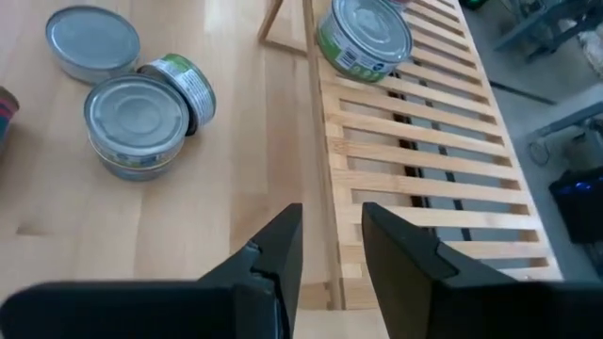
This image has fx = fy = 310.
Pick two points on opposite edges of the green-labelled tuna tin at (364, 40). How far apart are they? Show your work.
True size ≈ 8.9 cm
Edges: (317, 40), (412, 40)
Apparent size = 412 - 317 = 95 px
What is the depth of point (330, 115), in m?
0.253
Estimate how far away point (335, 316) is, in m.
0.366
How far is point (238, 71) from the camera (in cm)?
44.3
